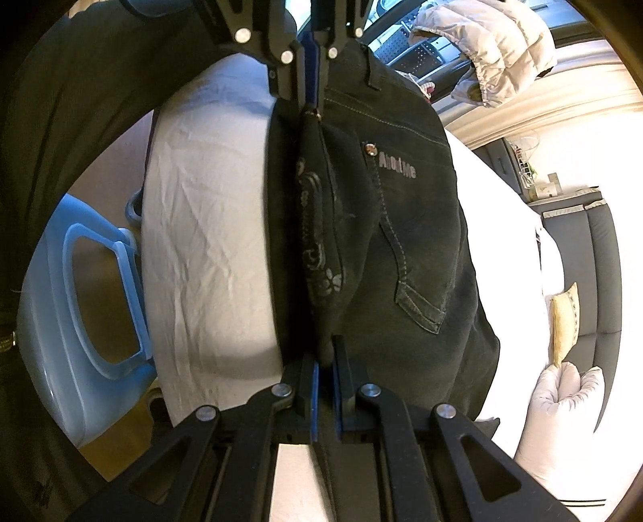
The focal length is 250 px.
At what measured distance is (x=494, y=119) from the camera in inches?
42.39

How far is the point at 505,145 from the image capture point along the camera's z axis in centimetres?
119.7

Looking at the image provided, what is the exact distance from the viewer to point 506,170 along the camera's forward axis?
1.234m
